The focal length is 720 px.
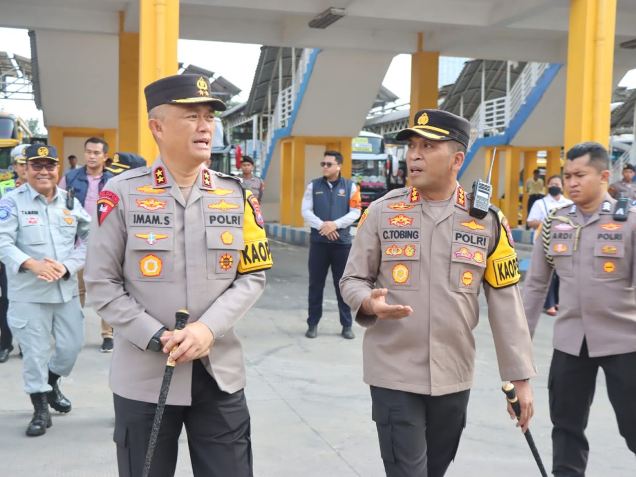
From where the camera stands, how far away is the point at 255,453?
4.20 m

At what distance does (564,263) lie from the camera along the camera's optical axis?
3.65m

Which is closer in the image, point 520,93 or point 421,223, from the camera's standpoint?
point 421,223

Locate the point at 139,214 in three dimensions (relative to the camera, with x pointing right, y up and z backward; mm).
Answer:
(-602, 82, -2421)

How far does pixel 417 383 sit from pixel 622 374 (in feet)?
4.15

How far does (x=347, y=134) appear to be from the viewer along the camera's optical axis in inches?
692

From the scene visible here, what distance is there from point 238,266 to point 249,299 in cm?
13

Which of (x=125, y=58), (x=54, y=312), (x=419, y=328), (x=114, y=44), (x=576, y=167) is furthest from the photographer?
(x=114, y=44)

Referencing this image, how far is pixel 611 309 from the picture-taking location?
11.5 ft

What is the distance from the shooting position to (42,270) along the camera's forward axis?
425 cm

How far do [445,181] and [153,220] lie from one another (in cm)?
112

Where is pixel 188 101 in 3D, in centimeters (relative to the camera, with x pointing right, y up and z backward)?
(-43, 46, -239)

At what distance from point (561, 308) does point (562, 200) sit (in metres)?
6.34

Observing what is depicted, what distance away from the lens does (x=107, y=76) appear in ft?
52.1

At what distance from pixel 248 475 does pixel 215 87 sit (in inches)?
900

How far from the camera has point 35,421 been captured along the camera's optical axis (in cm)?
439

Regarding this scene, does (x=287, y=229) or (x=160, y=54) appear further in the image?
(x=287, y=229)

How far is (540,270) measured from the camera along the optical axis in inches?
147

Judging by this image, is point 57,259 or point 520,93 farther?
point 520,93

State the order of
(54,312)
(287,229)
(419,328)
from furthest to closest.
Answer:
(287,229) > (54,312) > (419,328)

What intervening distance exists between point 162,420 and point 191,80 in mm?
1151

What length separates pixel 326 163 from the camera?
757 centimetres

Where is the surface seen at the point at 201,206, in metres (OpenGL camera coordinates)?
(-0.40, 0.11, -2.49)
